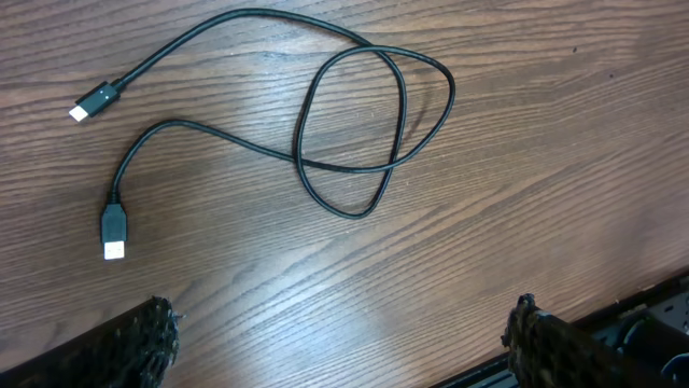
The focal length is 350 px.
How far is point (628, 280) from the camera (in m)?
0.45
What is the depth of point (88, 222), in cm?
24.4
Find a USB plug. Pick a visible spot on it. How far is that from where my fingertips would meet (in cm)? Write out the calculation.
Where the fingertips would meet: at (342, 318), depth ≈ 9.5 cm
USB plug: at (113, 220), depth ≈ 23.9 cm
Forward = object depth - fingertip depth = 23.9 - 9.5 = 14.4 cm
Right of the fingertips ≈ -15.9 cm
Down from the fingertips ≈ -1.6 cm
Straight-line distance = √(forward² + right² + down²) = √(14.4² + (-15.9)² + (-1.6)²) = 21.5 cm
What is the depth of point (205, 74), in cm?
24.5
